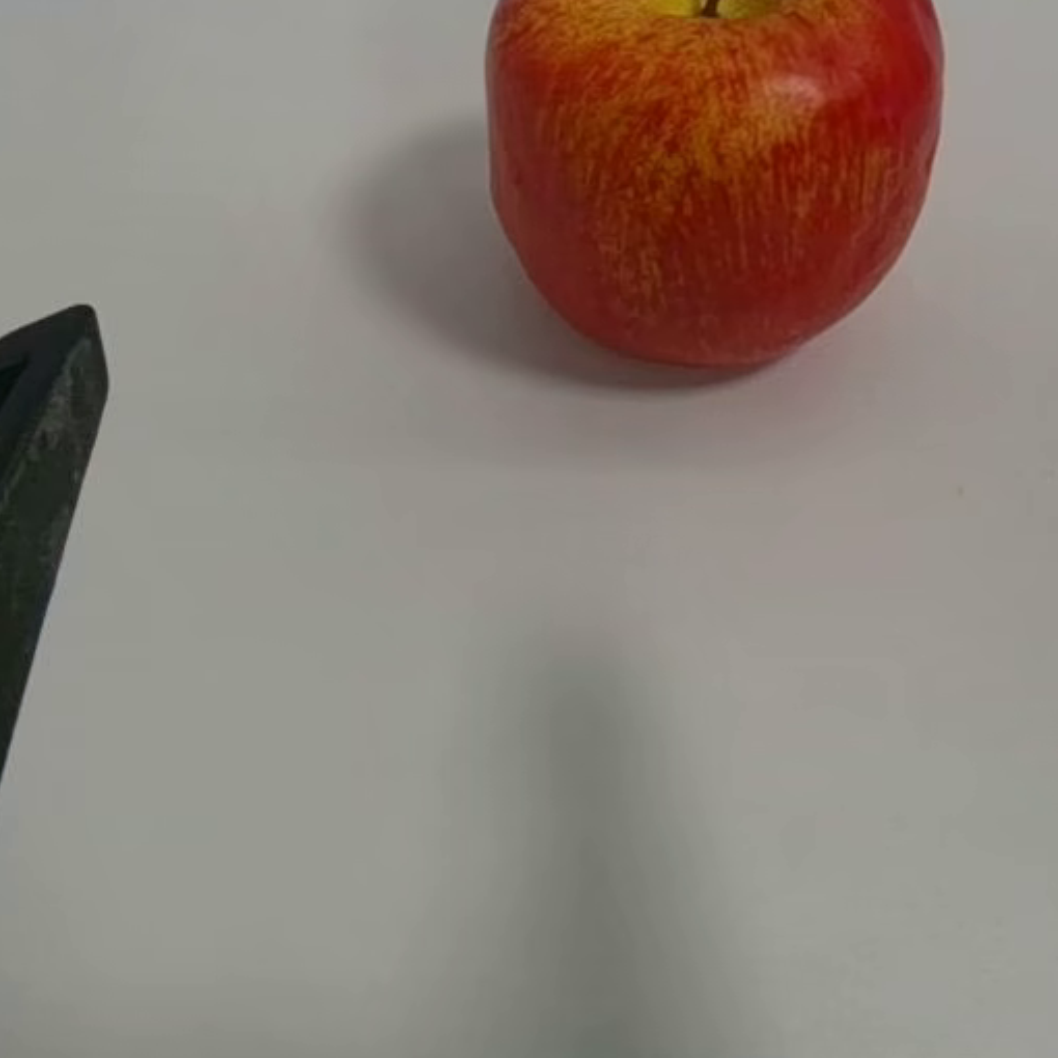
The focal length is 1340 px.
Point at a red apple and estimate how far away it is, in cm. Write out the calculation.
Position in the image: (714, 131)
Endpoints: (490, 131), (938, 131)
Apparent span = 938 - 490 = 448 px
Actual span ~ 7.1 cm
Depth = focal length * actual span / apparent span = 1340 * 7.1 / 448 = 21.2 cm
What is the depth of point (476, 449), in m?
0.232
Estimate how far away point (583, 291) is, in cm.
22.3
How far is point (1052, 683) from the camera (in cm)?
20.0
